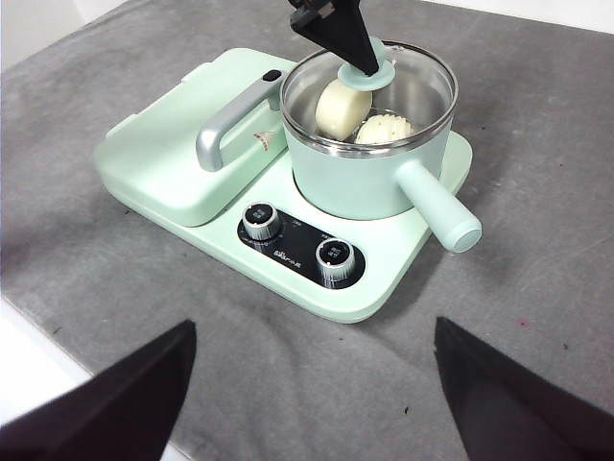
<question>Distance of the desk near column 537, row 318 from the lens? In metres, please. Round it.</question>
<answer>0.39 meters</answer>
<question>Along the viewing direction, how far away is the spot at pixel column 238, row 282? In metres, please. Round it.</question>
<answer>0.45 meters</answer>
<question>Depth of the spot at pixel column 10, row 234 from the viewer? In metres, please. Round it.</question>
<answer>0.52 meters</answer>
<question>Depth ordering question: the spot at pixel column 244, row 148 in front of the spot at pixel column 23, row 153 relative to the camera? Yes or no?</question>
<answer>yes</answer>
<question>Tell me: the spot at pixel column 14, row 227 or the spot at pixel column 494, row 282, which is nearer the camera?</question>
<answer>the spot at pixel column 494, row 282</answer>
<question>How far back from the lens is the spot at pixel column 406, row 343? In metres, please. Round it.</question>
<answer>0.39 meters</answer>
